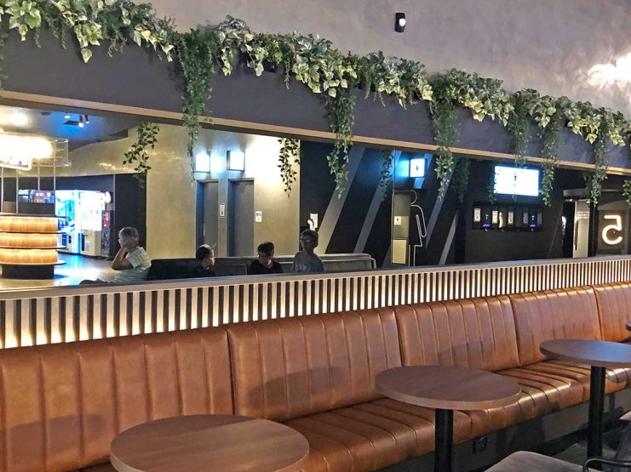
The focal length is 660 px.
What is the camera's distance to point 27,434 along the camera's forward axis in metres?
2.81

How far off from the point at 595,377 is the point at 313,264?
8.89 feet

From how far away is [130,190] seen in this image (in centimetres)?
1613

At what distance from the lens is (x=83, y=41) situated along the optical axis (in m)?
3.19

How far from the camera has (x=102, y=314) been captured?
3512mm

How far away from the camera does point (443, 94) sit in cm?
494

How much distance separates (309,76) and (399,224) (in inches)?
351

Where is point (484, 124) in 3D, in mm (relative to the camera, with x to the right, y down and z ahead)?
(1369, -904, 5373)

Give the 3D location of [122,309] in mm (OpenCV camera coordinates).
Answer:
(-1052, 400, 3580)

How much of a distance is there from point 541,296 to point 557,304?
0.23 m

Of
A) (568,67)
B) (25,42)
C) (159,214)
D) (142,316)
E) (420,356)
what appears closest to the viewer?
(25,42)

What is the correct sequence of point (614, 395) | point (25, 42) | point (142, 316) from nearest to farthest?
point (25, 42) < point (142, 316) < point (614, 395)

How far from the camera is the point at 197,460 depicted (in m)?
2.20

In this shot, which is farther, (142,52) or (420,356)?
(420,356)

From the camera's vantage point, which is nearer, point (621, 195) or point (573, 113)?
point (573, 113)

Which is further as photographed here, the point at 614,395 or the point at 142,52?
the point at 614,395

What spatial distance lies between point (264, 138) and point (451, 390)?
940 centimetres

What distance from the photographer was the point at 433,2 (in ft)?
17.6

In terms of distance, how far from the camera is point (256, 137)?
12.1 metres

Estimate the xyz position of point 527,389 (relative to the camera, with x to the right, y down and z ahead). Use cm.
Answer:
(146, 106, 448)

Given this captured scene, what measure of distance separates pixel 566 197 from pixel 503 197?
126cm

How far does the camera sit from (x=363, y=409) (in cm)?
393

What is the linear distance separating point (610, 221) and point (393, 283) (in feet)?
24.3
